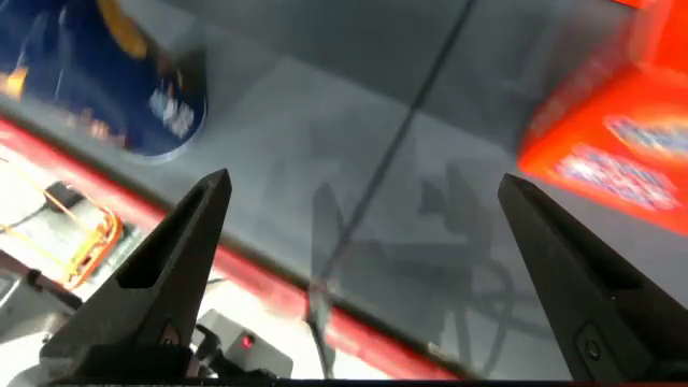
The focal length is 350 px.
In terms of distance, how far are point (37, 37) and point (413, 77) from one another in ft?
0.640

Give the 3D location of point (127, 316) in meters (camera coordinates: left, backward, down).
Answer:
(0.041, -0.066, 0.024)

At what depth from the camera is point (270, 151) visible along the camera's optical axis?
0.230m

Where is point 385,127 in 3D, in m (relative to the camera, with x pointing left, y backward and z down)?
(-0.027, -0.229, -0.042)

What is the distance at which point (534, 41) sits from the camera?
0.238 meters

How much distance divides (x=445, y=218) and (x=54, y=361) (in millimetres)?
187

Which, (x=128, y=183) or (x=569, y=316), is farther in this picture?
(x=128, y=183)

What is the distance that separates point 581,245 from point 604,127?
92 mm

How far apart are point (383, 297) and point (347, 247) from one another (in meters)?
0.035

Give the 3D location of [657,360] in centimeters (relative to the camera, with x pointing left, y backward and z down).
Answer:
(-5.5, -6.2, 3.0)

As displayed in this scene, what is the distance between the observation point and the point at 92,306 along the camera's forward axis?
69 mm

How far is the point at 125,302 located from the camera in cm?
6.9

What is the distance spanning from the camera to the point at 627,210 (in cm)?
20.0

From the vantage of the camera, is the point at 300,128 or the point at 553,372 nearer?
the point at 553,372

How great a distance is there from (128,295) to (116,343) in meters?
0.012

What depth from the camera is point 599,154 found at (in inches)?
6.58

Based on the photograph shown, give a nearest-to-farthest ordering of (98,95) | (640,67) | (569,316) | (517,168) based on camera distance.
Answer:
(569,316) < (640,67) < (98,95) < (517,168)

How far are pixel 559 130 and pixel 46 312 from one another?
1.444 ft

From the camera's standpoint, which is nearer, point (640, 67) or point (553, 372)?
point (640, 67)

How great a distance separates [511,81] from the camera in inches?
9.12

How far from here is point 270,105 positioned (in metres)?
0.240

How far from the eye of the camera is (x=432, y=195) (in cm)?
21.4

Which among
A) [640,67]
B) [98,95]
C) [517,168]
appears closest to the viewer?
[640,67]
